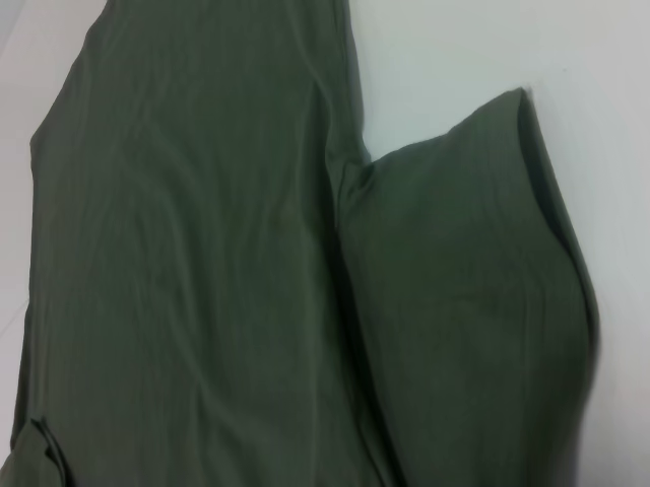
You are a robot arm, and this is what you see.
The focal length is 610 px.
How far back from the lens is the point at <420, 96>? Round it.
26 centimetres.
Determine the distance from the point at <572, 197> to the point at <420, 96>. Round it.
9 centimetres.
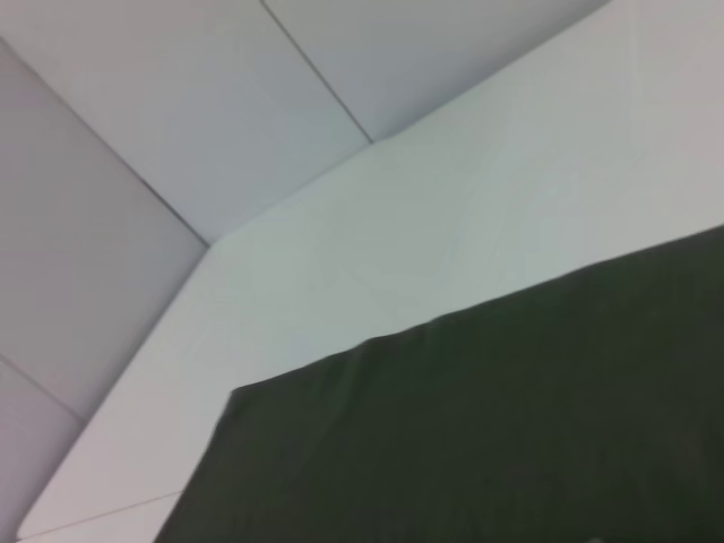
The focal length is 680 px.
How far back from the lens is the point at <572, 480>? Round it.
33 centimetres.
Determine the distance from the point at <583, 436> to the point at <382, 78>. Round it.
67 centimetres.
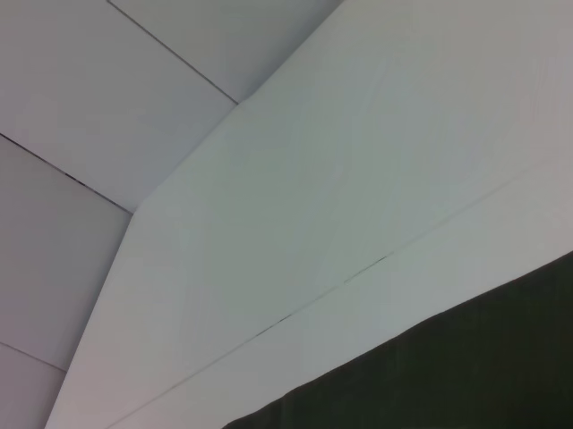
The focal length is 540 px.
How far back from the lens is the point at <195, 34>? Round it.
89 centimetres.
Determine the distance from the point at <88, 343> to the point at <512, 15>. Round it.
82 centimetres.
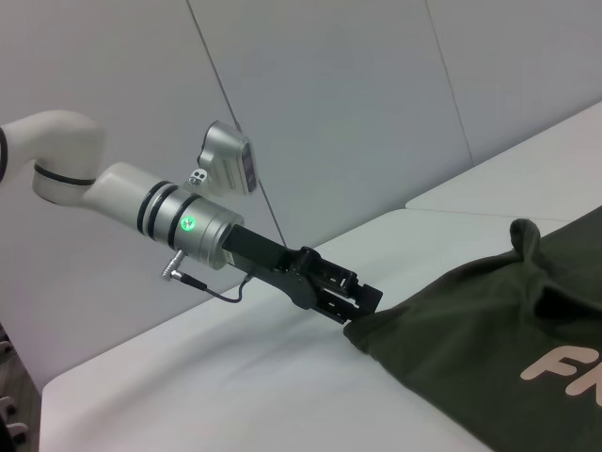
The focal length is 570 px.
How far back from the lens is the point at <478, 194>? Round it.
85 centimetres.
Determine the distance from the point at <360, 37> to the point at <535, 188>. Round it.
37 centimetres.
